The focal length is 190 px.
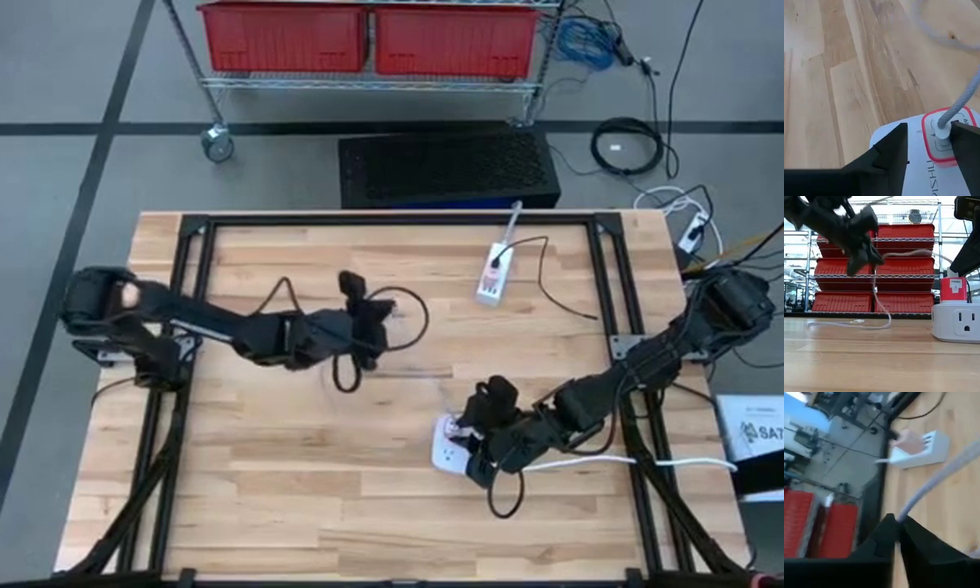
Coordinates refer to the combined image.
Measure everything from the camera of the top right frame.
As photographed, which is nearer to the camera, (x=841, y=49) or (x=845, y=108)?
(x=845, y=108)

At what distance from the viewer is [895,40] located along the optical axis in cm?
23.7

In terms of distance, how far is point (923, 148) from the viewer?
12.2cm

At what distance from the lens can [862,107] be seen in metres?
0.205

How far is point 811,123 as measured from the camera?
0.220m

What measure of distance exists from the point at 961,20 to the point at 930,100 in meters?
0.113

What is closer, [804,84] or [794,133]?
[794,133]

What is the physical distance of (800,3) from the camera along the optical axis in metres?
0.332

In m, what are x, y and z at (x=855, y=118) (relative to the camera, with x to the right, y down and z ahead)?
(-0.026, 0.021, 0.201)

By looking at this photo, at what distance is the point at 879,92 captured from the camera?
0.686 ft

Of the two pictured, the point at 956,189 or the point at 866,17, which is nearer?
the point at 956,189

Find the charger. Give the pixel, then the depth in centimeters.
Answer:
(929, 144), 11.7 centimeters

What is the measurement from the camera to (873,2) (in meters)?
0.279

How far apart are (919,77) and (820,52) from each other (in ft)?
0.478

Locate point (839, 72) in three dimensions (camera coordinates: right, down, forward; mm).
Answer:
(-52, -32, 244)

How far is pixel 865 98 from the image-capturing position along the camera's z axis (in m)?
0.211

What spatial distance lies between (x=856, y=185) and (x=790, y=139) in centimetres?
20.9

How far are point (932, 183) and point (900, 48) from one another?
0.162m
